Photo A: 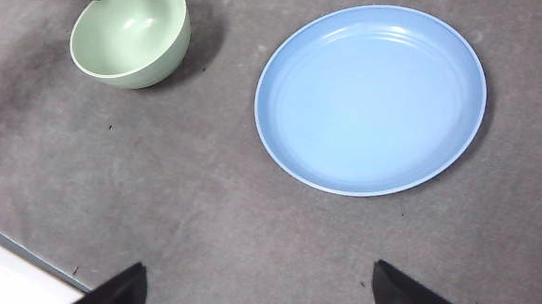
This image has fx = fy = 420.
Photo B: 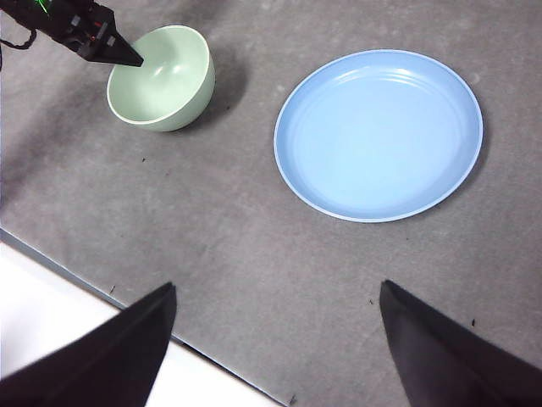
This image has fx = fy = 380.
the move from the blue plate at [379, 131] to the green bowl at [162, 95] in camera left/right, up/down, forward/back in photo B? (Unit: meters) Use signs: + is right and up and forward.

-0.256, 0.066, 0.101

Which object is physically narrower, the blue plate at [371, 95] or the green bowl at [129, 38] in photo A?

green bowl

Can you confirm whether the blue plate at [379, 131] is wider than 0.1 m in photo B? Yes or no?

yes

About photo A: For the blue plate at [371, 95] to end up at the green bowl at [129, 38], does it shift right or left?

left

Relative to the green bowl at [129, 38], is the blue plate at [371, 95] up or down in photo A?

down

